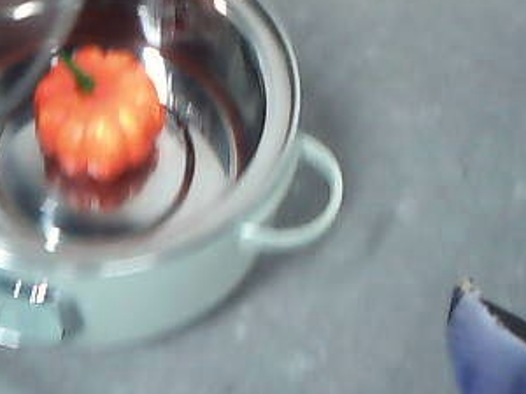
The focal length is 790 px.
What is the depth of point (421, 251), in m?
0.542
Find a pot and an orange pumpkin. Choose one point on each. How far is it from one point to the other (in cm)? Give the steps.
Pot: pixel (128, 298), depth ≈ 40.6 cm
Orange pumpkin: pixel (100, 109), depth ≈ 45.3 cm
Difference in the image plane ≈ 10.2 cm
Depth difference = 45.3 − 40.6 = 4.7 cm
Total distance = √(difference in the image plane² + depth difference²) = √(10.2² + 4.7²) = 11.2 cm
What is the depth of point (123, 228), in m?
0.497
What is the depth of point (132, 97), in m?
0.459
